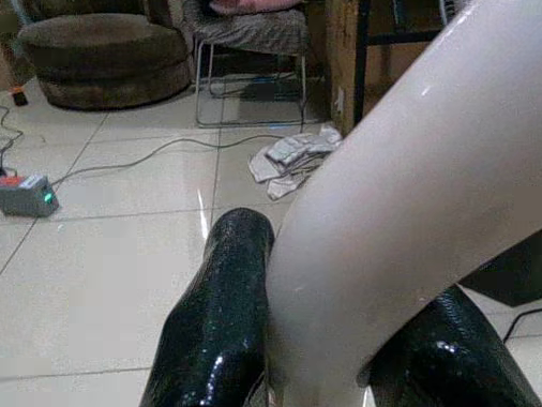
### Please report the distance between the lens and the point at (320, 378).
It's 7.1 centimetres away.

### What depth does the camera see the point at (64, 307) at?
Looks like 95.3 centimetres.

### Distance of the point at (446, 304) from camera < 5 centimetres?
Nope.

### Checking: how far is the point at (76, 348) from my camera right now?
Its depth is about 86.6 centimetres.

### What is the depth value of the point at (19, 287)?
About 101.0 centimetres from the camera.

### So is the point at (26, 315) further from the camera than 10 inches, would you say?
Yep.

